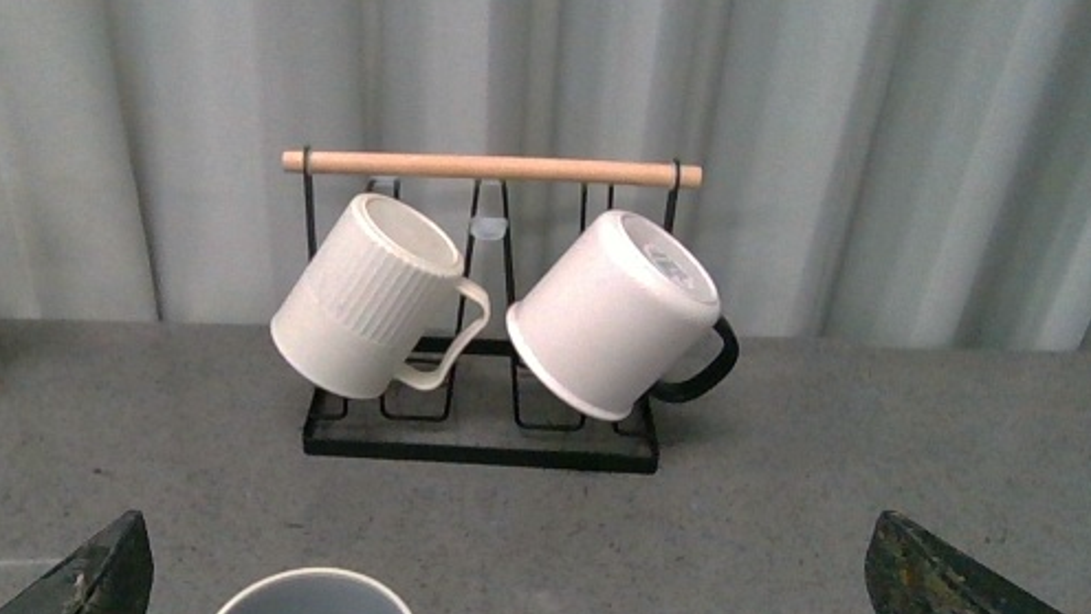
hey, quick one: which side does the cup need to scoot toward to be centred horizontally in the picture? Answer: Right.
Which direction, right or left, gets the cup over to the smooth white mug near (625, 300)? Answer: Right.
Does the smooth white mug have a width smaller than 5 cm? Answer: No.
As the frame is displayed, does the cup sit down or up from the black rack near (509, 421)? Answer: Up.
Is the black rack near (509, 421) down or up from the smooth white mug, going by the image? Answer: Down.
